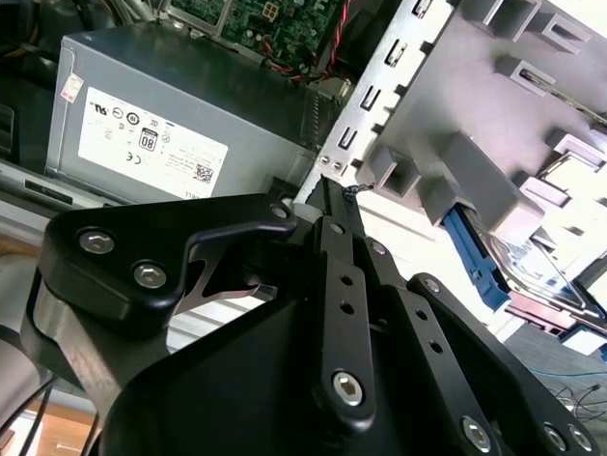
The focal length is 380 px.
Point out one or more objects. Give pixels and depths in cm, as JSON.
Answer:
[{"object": "disk", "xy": [548, 278], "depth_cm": 30.2}]

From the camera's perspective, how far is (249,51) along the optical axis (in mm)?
318

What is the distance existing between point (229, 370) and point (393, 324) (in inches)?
1.75

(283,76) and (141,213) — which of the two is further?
(283,76)

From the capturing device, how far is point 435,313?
0.108 meters

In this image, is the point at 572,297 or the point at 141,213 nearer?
the point at 141,213

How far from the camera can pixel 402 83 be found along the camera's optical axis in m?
0.339

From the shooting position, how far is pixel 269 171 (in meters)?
0.216

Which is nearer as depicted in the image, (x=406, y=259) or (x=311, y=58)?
(x=311, y=58)

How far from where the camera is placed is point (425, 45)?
0.321 metres

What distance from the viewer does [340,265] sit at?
9.9 cm

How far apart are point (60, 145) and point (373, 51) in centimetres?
17.7

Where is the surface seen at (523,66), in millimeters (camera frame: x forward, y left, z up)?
(299, -174, 128)

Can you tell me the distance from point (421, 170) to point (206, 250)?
320mm

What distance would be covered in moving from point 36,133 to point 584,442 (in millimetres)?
341

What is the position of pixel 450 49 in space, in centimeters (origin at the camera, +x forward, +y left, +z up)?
(31.7, -12.3, 15.0)

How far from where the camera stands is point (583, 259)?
0.432 meters

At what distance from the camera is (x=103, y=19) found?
30.7cm
